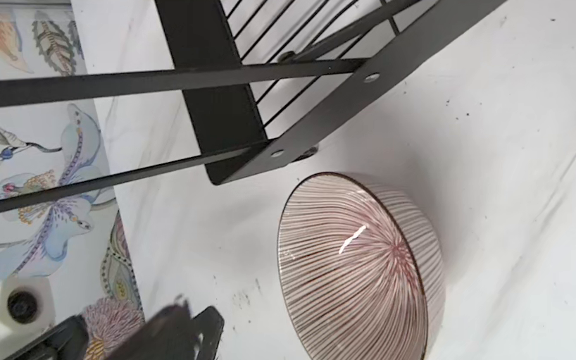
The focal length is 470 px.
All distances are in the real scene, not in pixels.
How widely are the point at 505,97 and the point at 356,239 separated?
13.3 centimetres

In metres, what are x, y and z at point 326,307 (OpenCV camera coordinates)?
(0.027, 0.072, 0.323)

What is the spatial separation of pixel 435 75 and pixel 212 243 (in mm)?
318

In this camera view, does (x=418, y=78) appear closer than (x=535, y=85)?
No

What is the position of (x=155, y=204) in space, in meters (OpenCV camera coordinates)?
(-0.138, 0.018, 0.612)

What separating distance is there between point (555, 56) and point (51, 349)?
27.4cm

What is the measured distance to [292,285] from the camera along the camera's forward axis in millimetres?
322

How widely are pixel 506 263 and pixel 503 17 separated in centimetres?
12.6

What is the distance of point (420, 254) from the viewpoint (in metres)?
0.24

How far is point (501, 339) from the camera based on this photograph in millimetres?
267

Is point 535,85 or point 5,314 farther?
point 5,314

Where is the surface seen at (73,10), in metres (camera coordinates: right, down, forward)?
(-0.285, -0.224, 0.722)

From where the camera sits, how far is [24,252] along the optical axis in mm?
715

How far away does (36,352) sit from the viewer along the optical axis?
0.935ft

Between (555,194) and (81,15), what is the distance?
67.1 centimetres

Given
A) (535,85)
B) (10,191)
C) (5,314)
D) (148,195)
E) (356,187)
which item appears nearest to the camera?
(535,85)

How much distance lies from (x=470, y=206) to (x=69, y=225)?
60.6cm

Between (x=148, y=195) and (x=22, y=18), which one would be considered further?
(x=22, y=18)

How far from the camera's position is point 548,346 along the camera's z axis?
9.62 inches

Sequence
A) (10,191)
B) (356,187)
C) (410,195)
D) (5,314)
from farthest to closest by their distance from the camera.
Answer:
(10,191), (5,314), (410,195), (356,187)

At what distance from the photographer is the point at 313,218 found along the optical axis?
0.994 ft

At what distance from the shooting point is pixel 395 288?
308mm

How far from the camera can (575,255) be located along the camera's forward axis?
0.22 m
